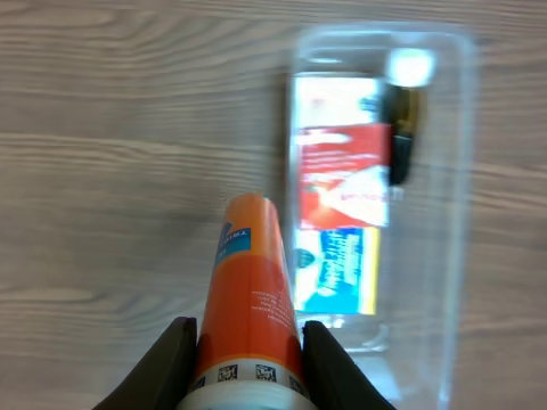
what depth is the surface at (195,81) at Roughly 357 mm
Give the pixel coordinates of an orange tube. (251,289)
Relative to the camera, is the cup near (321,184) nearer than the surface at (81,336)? This photo doesn't show any cup.
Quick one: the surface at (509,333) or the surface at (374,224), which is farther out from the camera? The surface at (509,333)
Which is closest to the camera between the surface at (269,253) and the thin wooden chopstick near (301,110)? I can't tell, because I don't see any thin wooden chopstick.
